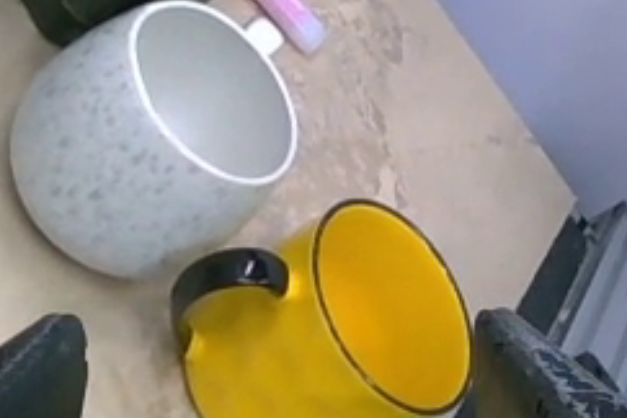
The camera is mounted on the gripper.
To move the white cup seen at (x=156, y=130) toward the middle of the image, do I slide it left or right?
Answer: right
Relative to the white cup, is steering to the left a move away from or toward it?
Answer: toward
